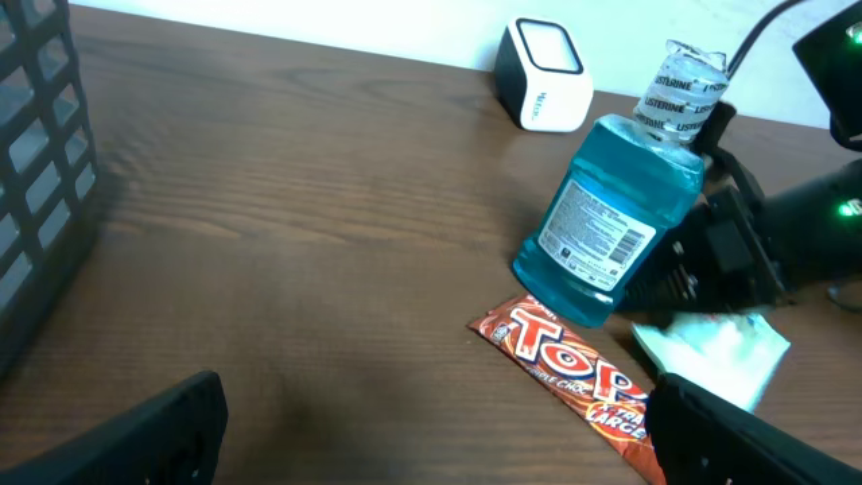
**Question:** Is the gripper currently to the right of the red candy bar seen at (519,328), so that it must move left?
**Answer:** nope

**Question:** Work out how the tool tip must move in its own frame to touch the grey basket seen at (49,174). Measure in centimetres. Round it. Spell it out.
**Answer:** eighteen centimetres to the left / one centimetre up / twelve centimetres forward

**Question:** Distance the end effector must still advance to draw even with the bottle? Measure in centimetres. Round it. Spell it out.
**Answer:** sixteen centimetres

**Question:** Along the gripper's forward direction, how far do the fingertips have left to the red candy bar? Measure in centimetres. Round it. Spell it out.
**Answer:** fifteen centimetres

